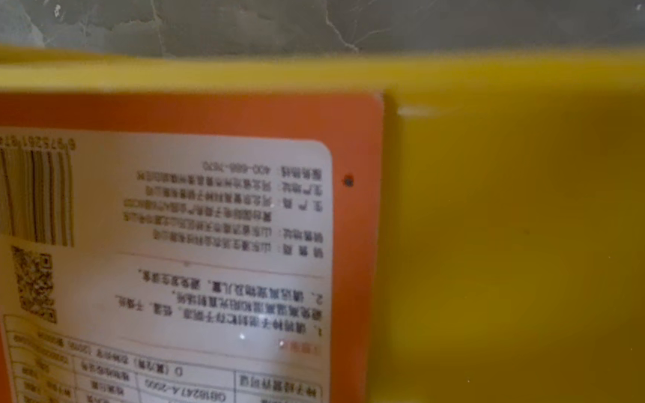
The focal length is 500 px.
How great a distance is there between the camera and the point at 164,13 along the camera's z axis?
288 millimetres

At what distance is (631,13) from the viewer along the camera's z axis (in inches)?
7.97

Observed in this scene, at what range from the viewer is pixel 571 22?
0.211 m

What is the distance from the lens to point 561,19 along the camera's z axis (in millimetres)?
212

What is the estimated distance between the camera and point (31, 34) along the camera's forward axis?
0.333m

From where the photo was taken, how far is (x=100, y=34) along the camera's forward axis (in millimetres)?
310

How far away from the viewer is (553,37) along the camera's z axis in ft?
0.703
